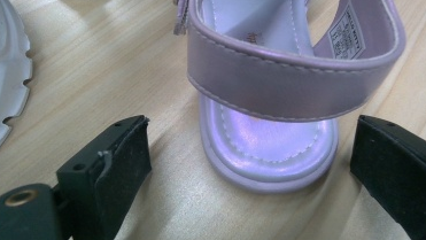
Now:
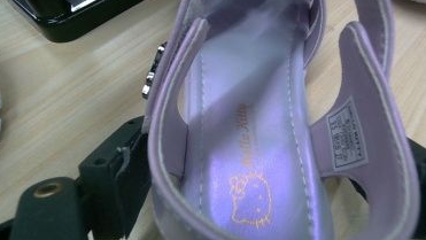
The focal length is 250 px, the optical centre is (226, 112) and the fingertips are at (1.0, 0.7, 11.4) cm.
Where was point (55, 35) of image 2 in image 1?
out of view
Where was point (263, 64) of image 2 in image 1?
[268, 2]
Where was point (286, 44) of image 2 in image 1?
out of view
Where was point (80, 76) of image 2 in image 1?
[98, 24]
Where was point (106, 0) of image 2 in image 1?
out of view
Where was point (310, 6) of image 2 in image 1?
out of view
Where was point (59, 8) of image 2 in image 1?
out of view
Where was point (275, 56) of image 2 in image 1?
out of view
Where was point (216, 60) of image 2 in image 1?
[224, 1]
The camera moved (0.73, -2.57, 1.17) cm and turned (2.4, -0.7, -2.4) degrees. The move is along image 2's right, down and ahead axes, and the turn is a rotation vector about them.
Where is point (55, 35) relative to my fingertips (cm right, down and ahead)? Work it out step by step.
Same point in image 1: out of view, so can't triangulate
Depth by eye ≈ 13.7 cm
Right of the camera ≈ -9.5 cm
Down from the camera ≈ -4.3 cm
Offset = (right, down, depth) - fingertips = (-9.5, -4.3, 13.7) - (1.0, 0.7, 11.4) = (-10.5, -5.0, 2.3) cm
Between the fingers? no
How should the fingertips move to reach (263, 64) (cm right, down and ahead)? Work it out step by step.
Same point in image 1: (268, 2)
Lens distortion: small
Corrected for the turn = (268, 2) rotated by (-2.4, 0.7, 2.4) degrees = (275, 16)
Disparity in y = 16 - 64 = -48 px
Pixels from centre = 16 - 112 = -96 px
Depth = (focal length * move down - pixels from centre * move ahead) / disparity = (250 * (-2.57) - (-96) * 1.17) / (-48) = (-642.5 - (-112.32)) / (-48) = -530.18 / (-48) = 11.0 cm
Right of the camera = (x - centre x) * depth / focal length = (263 - 226) * 11.0 / 250 = 1.6 cm
Down from the camera = (y - centre y) * depth / focal length = (64 - 112) * 11.0 / 250 = -2.1 cm
Offset = (right, down, depth) - fingertips = (1.6, -2.1, 11.0) - (1.0, 0.7, 11.4) = (0.6, -2.8, -0.4) cm
Between the fingers? no
